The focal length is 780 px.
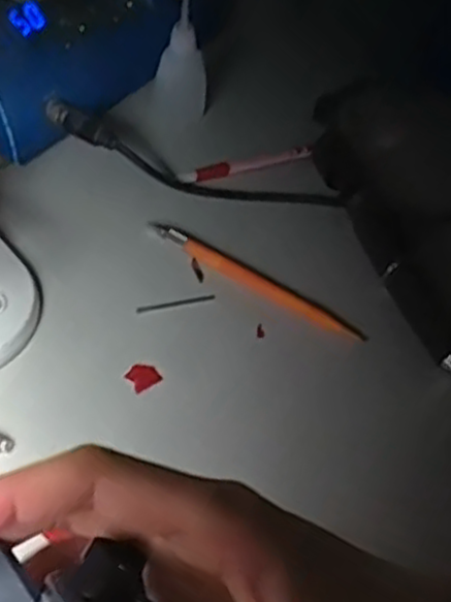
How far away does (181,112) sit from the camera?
1.695 ft

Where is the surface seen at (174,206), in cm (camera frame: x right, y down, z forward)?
(-3.0, -5.6, 46.7)

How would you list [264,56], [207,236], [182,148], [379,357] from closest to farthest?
[379,357] → [207,236] → [182,148] → [264,56]

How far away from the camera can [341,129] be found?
50.0cm

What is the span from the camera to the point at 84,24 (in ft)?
1.64

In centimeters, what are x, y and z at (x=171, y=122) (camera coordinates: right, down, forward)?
(-3.5, -11.6, 51.8)

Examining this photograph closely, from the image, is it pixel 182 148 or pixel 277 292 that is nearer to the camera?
pixel 277 292

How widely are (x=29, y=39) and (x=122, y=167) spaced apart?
0.09 m

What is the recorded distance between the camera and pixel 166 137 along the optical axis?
520mm

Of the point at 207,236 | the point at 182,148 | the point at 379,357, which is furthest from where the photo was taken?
the point at 182,148

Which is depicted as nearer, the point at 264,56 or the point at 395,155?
the point at 395,155

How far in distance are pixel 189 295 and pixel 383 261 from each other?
0.11 meters

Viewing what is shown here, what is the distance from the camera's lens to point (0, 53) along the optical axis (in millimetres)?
459

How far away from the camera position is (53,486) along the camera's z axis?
20.4cm

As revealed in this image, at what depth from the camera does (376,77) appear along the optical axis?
564 mm

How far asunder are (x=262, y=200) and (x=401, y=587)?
290 mm

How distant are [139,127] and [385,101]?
0.17 m

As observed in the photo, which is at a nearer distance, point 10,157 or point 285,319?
point 285,319

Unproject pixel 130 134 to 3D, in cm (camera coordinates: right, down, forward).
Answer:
(-6.2, -10.7, 51.4)

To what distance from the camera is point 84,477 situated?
20.8 cm

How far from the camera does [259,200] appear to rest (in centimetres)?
48.7

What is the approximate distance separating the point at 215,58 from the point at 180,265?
233 millimetres

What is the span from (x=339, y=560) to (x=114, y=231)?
269 mm
